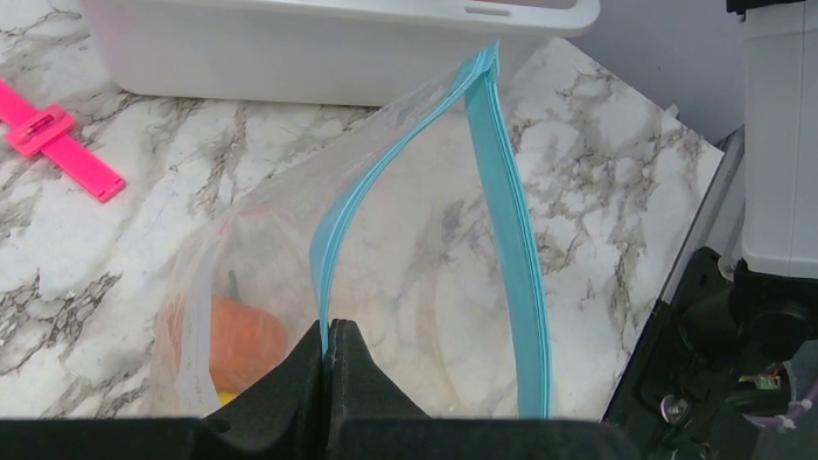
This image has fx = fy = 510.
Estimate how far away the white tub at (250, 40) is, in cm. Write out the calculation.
Physical size ~ 35.7 cm
Edges: (96, 43), (540, 43)
Size in pixels = 540 - 96 = 444 px
Depth = focal length * physical size / size in pixels = 510 * 35.7 / 444 = 41.0 cm
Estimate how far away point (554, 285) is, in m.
0.47
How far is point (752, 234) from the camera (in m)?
0.34
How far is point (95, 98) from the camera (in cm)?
43.9
